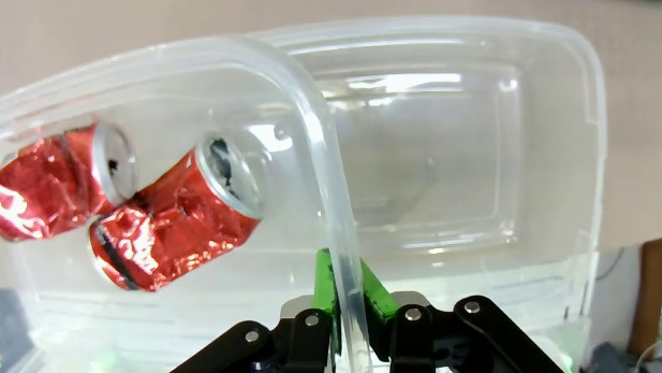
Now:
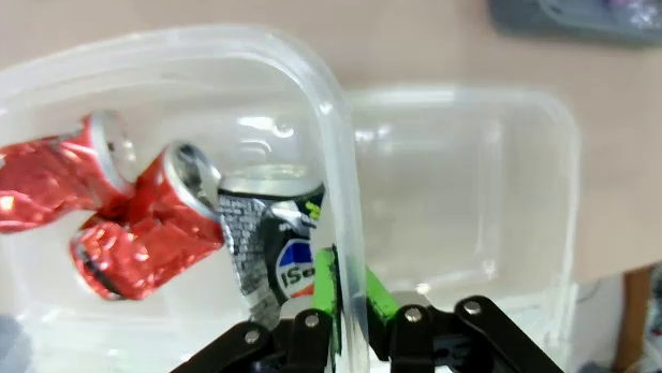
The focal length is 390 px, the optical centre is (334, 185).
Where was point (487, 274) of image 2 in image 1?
[505, 237]
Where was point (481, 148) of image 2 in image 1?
[496, 98]
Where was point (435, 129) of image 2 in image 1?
[445, 76]
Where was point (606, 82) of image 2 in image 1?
[628, 32]
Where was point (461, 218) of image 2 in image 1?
[477, 175]
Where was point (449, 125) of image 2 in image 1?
[460, 72]
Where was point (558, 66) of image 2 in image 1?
[576, 12]
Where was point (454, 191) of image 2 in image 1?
[468, 145]
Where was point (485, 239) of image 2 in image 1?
[503, 199]
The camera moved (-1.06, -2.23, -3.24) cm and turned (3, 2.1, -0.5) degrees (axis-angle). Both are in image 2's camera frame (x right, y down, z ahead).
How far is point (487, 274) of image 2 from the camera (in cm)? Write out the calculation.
In image 1: (505, 237)
Lens distortion: too large to triangulate
Depth ≈ 37.8 cm
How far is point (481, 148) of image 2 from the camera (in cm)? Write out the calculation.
In image 1: (496, 98)
Lens distortion: too large to triangulate
Depth ≈ 35.4 cm
